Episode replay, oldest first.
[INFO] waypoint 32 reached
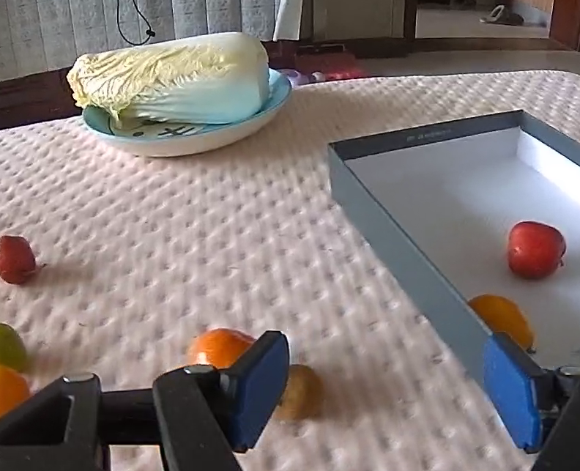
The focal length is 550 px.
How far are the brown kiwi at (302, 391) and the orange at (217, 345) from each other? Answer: ~42 mm
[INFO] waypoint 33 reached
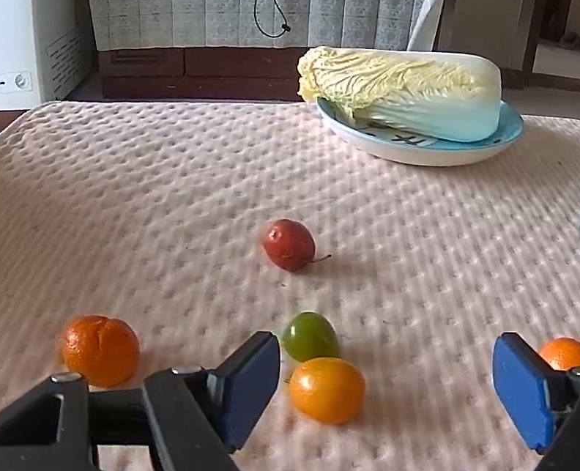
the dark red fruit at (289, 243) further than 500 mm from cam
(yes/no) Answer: no
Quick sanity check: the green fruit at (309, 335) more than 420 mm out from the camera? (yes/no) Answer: no
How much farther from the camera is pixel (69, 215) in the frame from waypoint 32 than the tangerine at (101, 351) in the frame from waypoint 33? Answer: 153 mm
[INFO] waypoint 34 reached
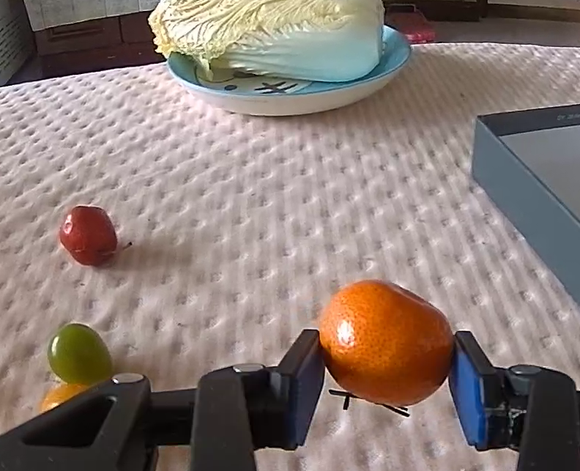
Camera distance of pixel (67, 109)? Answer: ~448 mm
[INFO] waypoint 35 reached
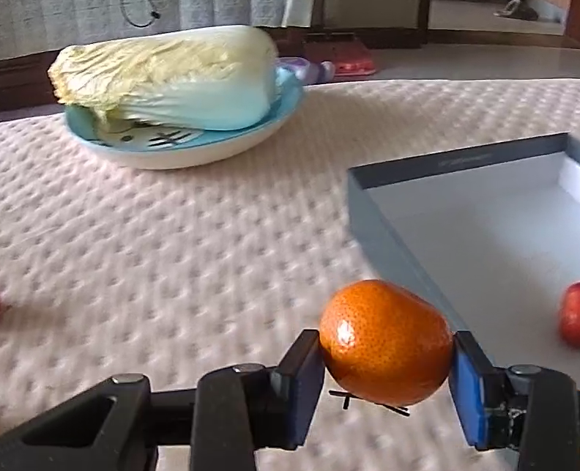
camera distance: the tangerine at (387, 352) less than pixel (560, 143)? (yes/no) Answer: yes
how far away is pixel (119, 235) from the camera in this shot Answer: ~343 mm
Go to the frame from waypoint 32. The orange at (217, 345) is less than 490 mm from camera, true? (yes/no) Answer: yes
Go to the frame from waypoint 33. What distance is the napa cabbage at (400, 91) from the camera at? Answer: ~478 mm
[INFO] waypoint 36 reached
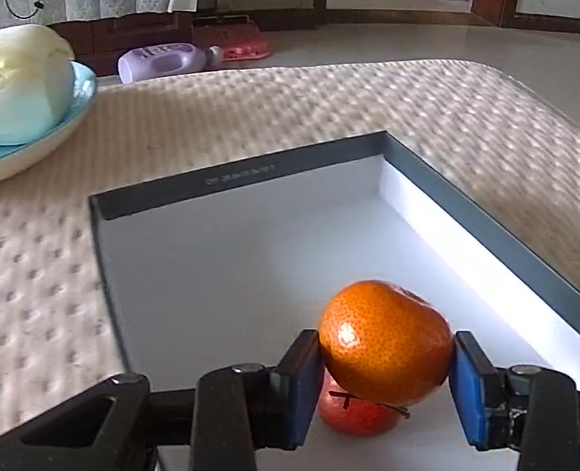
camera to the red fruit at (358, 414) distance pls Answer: ~185 mm
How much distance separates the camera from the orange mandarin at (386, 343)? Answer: ~129 mm
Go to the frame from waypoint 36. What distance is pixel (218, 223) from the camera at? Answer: ~290 mm
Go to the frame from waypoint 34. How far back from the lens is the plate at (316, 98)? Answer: ~378 mm
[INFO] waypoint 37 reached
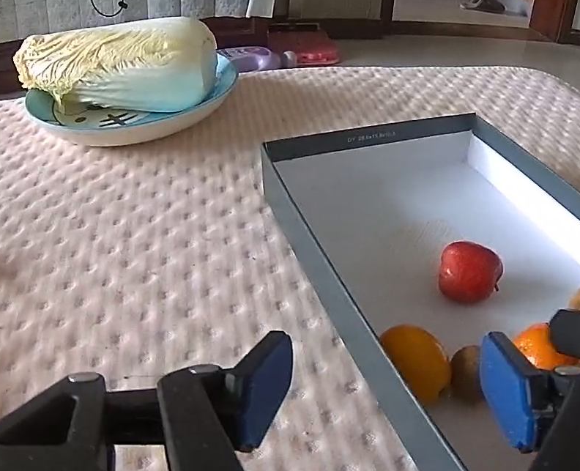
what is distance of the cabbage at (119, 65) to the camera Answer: ~440 mm
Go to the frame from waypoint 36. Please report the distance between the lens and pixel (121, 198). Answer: ~265 mm
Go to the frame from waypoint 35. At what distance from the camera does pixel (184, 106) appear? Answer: ~414 mm
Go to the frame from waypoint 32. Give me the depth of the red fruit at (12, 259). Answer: ~324 mm
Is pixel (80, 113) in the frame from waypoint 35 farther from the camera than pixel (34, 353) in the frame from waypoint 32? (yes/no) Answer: yes
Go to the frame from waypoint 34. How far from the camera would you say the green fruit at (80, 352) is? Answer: ~215 mm
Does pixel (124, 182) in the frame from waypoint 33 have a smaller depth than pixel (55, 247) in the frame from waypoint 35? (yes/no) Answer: no
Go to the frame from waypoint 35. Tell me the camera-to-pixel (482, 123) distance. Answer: ~466 mm
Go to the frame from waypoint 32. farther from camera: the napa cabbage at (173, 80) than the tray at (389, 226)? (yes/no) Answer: yes
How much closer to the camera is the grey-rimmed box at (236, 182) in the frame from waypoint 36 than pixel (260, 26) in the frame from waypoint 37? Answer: 1464 mm
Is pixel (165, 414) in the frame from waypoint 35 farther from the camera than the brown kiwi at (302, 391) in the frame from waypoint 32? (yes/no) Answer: no
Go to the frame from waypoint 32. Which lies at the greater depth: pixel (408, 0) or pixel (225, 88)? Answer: pixel (408, 0)
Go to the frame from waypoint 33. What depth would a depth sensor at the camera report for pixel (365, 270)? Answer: ~349 mm
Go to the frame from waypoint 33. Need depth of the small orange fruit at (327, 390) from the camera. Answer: ~240 mm
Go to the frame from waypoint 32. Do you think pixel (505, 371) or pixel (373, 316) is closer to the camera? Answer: pixel (505, 371)
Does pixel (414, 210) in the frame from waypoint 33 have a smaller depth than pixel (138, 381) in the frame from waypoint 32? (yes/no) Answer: no
